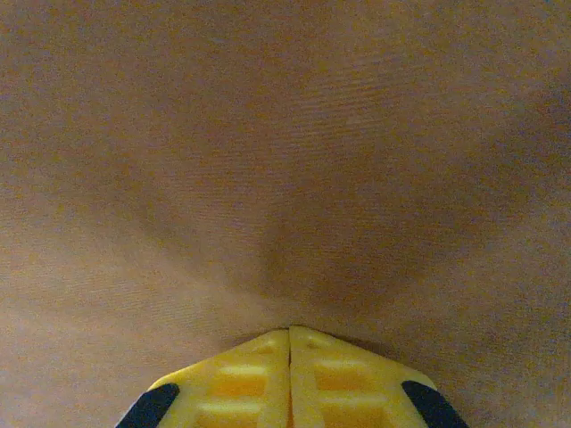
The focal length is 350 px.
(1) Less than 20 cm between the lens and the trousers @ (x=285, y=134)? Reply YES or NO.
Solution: YES
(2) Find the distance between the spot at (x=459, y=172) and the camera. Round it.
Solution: about 7 cm
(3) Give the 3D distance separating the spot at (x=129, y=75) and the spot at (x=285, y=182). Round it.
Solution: about 4 cm
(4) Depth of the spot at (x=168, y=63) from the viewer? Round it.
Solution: about 7 cm
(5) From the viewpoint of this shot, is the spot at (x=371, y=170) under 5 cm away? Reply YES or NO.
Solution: NO
